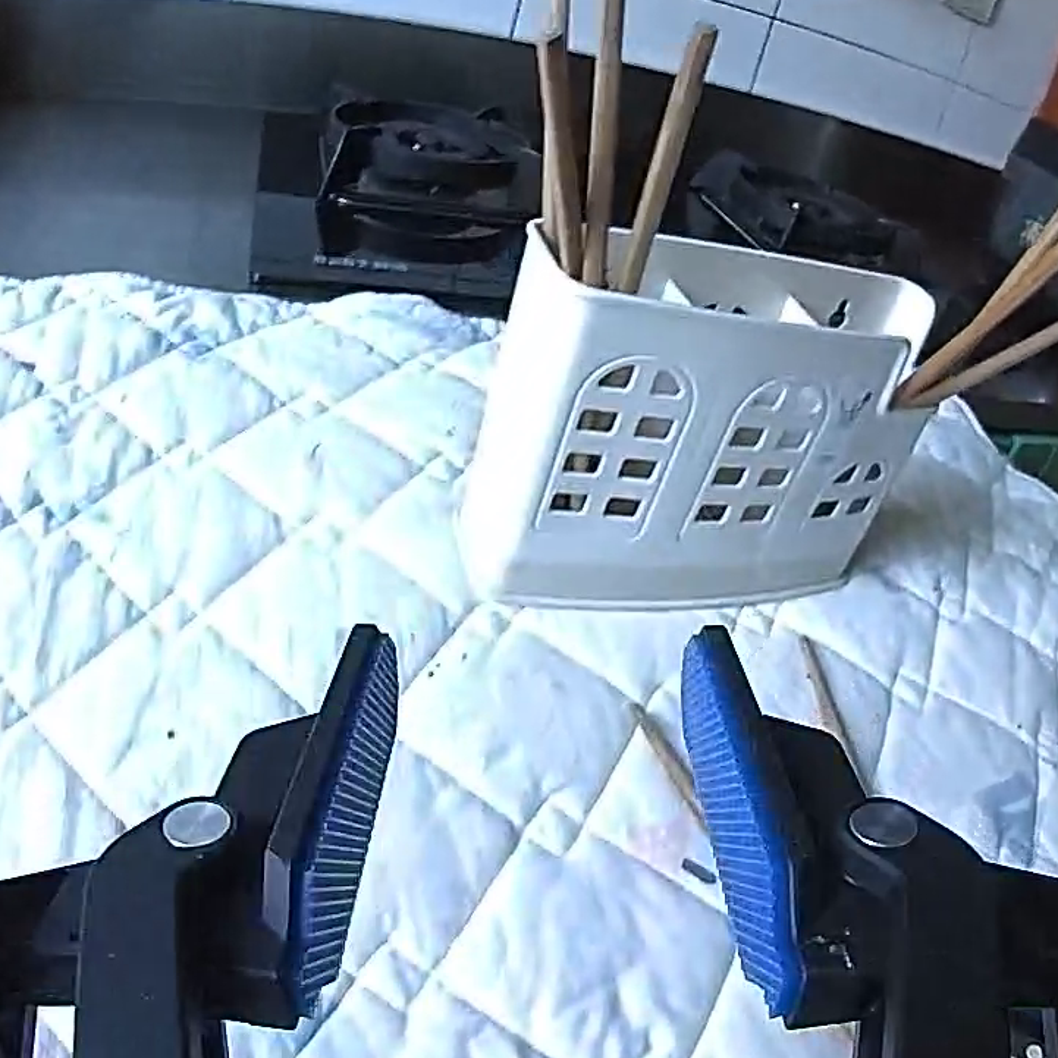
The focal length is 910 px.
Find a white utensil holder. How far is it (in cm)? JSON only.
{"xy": [687, 449], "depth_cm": 33.9}
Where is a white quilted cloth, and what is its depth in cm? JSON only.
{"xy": [91, 529], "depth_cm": 33.7}
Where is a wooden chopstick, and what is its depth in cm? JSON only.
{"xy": [597, 178], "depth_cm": 27.4}
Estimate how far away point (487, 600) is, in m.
0.364
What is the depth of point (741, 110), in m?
1.095
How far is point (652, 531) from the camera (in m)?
0.361
